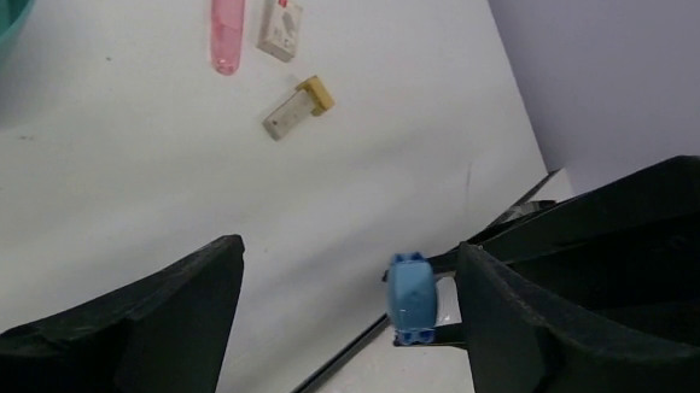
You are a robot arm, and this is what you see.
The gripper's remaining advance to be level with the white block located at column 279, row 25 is 29.7 centimetres.
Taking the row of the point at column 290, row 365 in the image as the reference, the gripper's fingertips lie above it.
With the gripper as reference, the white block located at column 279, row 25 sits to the left.
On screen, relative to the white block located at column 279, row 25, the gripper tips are lower.
